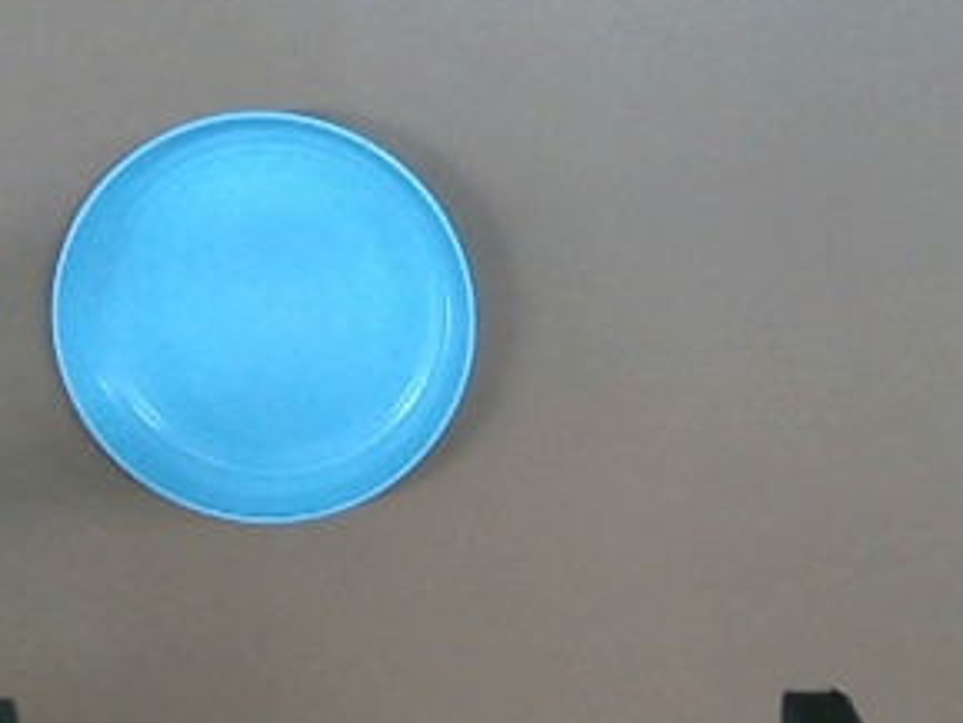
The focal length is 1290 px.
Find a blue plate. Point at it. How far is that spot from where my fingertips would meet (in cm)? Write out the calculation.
Where the fingertips would meet: pixel (402, 718), depth ≈ 16.4 cm
Blue plate: pixel (261, 301), depth ≈ 61.9 cm
Forward = object depth − fingertip depth = 61.9 − 16.4 = 45.5 cm
Right of the fingertips ≈ -9.8 cm
Down from the fingertips ≈ -3.4 cm
Distance = √(forward² + right² + down²) = √(45.5² + (-9.8)² + (-3.4)²) = 46.7 cm
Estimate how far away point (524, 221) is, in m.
0.621
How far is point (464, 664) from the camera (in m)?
0.663
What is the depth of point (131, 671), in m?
0.660
